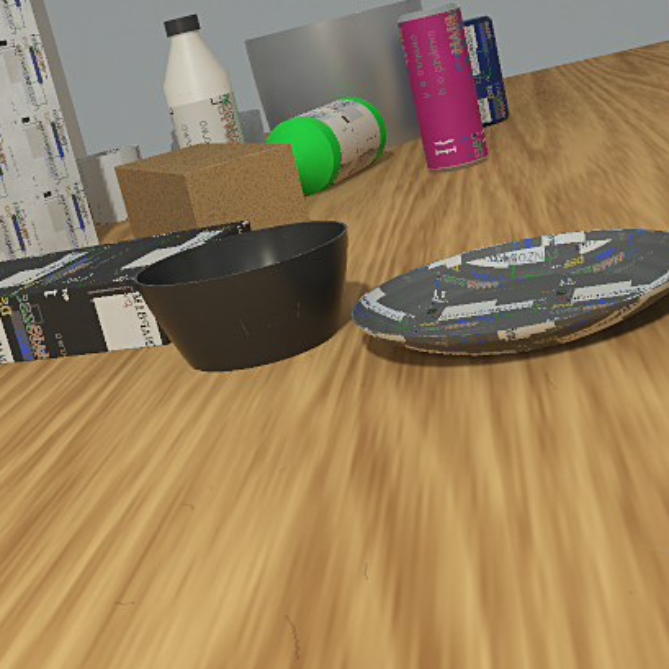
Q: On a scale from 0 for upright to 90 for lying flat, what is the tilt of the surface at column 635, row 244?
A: Around 49°
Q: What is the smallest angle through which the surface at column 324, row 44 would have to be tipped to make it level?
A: Around 89°
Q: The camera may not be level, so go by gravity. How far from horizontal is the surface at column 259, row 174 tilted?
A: Around 90°
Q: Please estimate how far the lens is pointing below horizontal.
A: Around 15°
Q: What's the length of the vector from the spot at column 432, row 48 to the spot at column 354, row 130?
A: Around 13.3 centimetres
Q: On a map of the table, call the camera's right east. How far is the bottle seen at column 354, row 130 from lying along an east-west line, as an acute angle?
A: Around 64°
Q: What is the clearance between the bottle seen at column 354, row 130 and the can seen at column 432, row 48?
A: Around 7.3 centimetres
